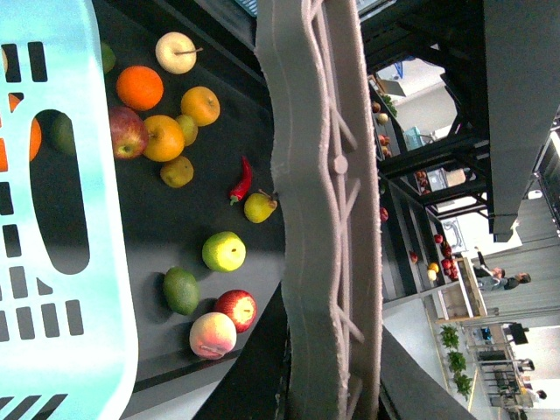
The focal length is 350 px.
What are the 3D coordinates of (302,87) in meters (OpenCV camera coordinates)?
(0.004, -0.024, 0.065)

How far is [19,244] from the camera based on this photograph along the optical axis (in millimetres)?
246

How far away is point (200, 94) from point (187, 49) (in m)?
0.083

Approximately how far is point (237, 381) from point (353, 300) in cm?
2.6

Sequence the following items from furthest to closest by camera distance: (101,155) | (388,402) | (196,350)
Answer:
(196,350)
(101,155)
(388,402)

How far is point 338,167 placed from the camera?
0.213 ft

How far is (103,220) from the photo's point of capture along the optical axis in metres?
0.210

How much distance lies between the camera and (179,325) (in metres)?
0.546

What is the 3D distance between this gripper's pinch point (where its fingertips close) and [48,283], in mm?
204

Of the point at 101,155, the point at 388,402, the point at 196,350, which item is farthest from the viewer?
the point at 196,350

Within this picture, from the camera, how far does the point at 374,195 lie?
0.227 feet

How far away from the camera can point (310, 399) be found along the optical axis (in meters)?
0.061

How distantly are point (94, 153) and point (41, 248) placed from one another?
3.39 inches

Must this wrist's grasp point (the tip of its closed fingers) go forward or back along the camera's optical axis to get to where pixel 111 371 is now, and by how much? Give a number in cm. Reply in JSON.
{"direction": "forward", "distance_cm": 11.8}

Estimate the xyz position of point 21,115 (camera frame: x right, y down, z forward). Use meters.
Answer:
(-0.168, -0.064, 0.224)

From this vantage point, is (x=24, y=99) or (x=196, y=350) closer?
(x=24, y=99)

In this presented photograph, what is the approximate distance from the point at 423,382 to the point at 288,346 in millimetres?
26

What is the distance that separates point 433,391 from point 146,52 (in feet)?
2.422

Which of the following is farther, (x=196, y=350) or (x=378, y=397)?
(x=196, y=350)

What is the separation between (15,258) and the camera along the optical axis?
236 mm

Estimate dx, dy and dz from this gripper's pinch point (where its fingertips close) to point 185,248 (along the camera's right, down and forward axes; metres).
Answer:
(-0.173, 0.040, 0.513)

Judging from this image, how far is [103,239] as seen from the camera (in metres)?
0.212

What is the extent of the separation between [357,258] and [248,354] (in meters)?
0.029

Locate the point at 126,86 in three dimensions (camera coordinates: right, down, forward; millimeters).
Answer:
(-242, -201, 549)

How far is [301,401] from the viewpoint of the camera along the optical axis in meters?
0.062

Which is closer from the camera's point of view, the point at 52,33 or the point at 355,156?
the point at 355,156

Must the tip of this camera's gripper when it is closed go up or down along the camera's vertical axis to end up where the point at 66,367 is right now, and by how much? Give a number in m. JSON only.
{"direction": "down", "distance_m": 0.080}
